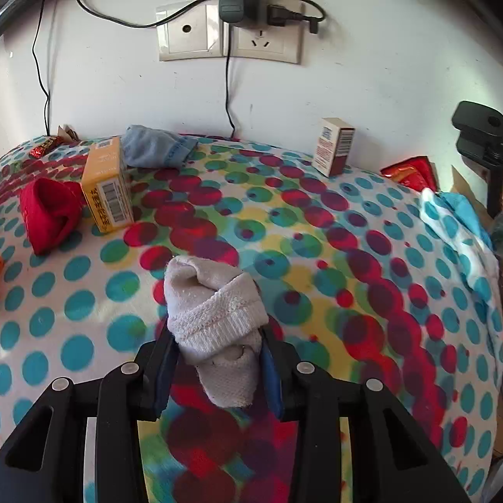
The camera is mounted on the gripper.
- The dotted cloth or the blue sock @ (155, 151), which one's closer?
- The dotted cloth
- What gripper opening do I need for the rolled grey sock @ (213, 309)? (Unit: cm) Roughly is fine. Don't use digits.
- Four centimetres
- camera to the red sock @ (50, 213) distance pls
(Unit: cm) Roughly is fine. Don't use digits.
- Fourteen centimetres
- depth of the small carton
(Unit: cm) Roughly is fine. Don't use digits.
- Twenty centimetres
